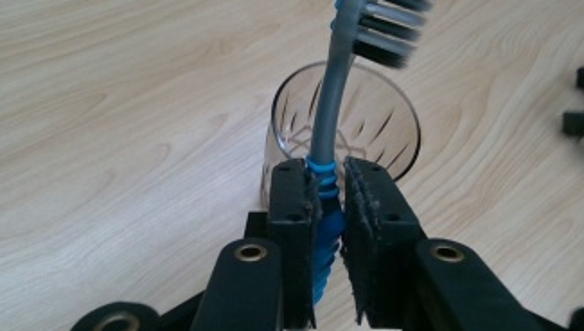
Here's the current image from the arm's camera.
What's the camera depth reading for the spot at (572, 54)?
about 41 cm
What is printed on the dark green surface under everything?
The surface isn't green; it's light wood-grain.
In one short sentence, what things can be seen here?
A black gripper holds a blue and grey toothbrush by a clear glass on a light wood-grain surface.
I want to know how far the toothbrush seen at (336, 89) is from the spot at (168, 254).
about 19 cm
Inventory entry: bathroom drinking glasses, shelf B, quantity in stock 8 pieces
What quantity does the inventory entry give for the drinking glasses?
8 pieces
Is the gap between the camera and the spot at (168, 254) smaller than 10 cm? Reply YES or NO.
NO
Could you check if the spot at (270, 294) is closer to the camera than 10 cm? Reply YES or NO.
YES
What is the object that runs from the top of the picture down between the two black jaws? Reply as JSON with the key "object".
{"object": "toothbrush"}
